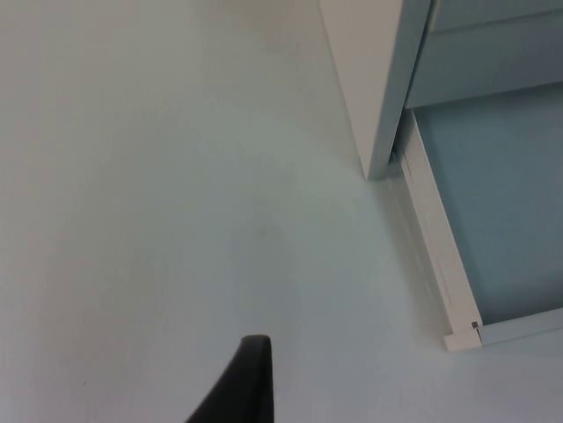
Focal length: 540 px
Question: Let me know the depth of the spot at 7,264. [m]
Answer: ~0.437 m.

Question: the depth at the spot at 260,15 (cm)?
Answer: ~53.4 cm.

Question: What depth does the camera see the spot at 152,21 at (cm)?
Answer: ~53.6 cm.

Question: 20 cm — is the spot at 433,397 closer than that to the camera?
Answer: No.

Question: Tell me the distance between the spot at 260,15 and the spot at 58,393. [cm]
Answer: ~38.2 cm.

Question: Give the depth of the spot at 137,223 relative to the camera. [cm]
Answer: ~44.7 cm.

